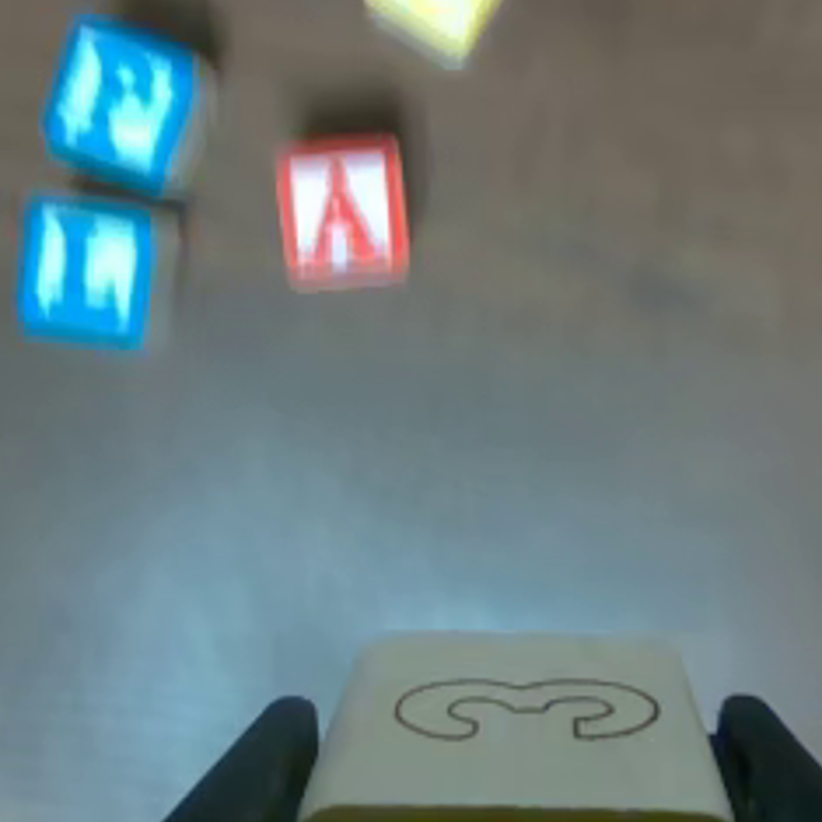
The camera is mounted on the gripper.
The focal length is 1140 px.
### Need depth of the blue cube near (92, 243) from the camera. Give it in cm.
27.2 cm.

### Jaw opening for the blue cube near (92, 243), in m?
0.034 m.

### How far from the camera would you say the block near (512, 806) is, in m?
0.072 m.

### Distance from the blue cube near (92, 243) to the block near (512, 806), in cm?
23.0 cm.

